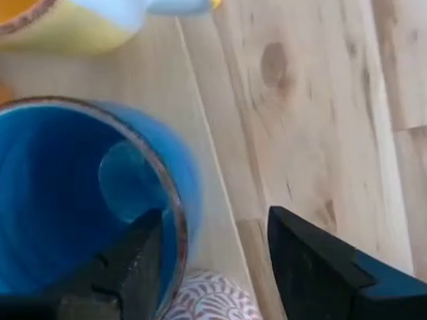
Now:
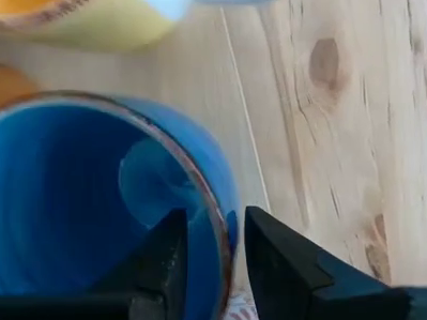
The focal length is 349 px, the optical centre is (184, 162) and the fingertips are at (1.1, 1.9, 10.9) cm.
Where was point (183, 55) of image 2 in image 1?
[143, 58]
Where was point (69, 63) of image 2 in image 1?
[41, 70]
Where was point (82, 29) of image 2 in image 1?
[45, 38]
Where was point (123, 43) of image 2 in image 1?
[89, 49]
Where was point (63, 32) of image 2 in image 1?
[32, 41]
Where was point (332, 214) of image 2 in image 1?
[287, 202]
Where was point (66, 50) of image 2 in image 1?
[37, 58]
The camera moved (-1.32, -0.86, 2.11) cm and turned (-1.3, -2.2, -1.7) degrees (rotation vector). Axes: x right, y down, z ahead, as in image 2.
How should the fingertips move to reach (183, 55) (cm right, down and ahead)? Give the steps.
In image 1: (143, 58)
Lens distortion: small
Without the rotation = (143, 58) rotated by (1.3, 2.2, 1.7) degrees = (160, 49)
Disparity in x = 160 - 183 = -23 px
Pixels from centre = 160 - 184 = -24 px
Depth = (focal length × move right - pixels from centre × move ahead) / disparity = (349 × (-1.32) - (-24) × 2.11) / (-23) = (-460.68 - (-50.64)) / (-23) = -410.04 / (-23) = 17.8 cm
Right of the camera = (x - centre x) × depth / focal length = (183 - 184) × 17.8 / 349 = -0.1 cm
Down from the camera = (y - centre y) × depth / focal length = (55 - 162) × 17.8 / 349 = -5.5 cm
From the fingertips = (right, down, depth) - fingertips = (-0.1, -5.5, 17.8) - (1.1, 1.9, 10.9) = (-1.2, -7.4, 6.9) cm
Between the fingers? no
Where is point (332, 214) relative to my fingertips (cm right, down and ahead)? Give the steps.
In image 1: (287, 202)
Lens distortion: small
Without the rotation = (287, 202) rotated by (1.3, 2.2, 1.7) degrees = (300, 198)
Disparity in x = 300 - 332 = -32 px
Pixels from centre = 300 - 184 = 116 px
Depth = (focal length × move right - pixels from centre × move ahead) / disparity = (349 × (-1.32) - 116 × 2.11) / (-32) = (-460.68 - 244.76) / (-32) = -705.44 / (-32) = 22.0 cm
Right of the camera = (x - centre x) × depth / focal length = (332 - 184) × 22.0 / 349 = 9.3 cm
Down from the camera = (y - centre y) × depth / focal length = (214 - 162) × 22.0 / 349 = 3.3 cm
From the fingertips = (right, down, depth) - fingertips = (9.3, 3.3, 22.0) - (1.1, 1.9, 10.9) = (8.2, 1.4, 11.1) cm
Between the fingers? no
